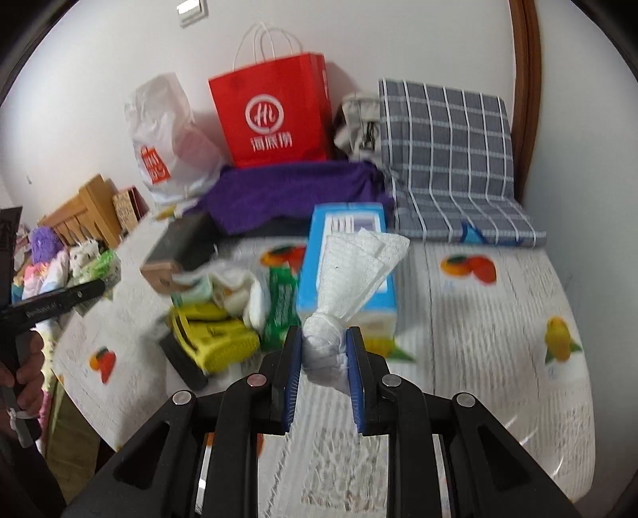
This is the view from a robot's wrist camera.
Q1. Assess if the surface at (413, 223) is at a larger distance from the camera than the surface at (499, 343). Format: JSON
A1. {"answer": true}

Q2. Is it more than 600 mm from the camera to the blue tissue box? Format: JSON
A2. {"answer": false}

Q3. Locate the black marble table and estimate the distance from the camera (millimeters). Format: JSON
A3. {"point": null, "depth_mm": null}

